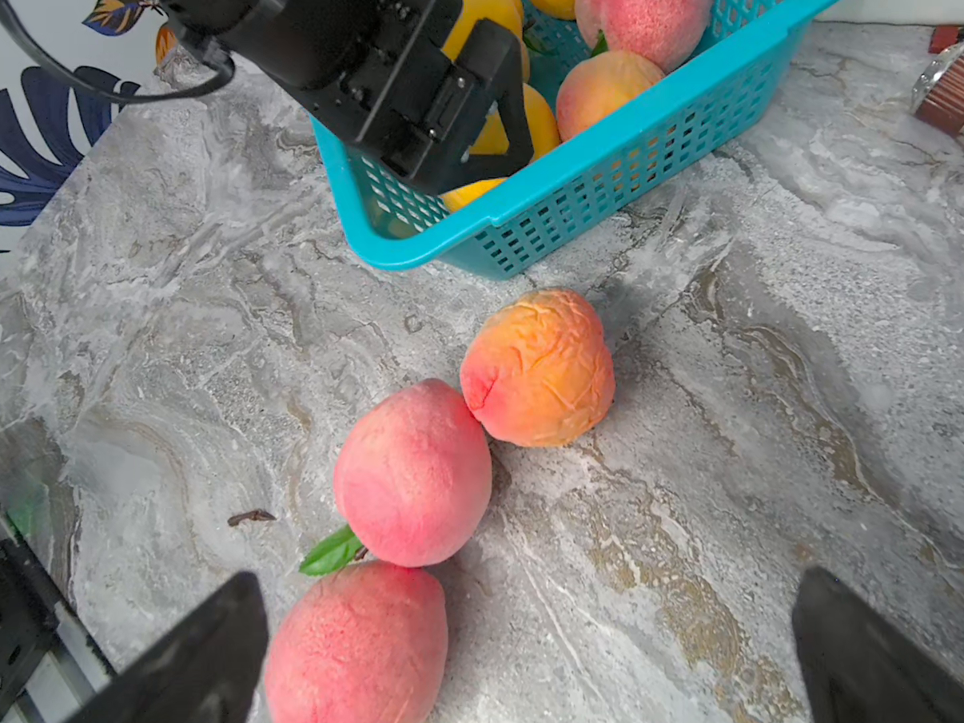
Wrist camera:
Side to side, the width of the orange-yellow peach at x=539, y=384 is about 6.8 centimetres.
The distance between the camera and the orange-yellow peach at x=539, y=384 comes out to 23.5 centimetres.
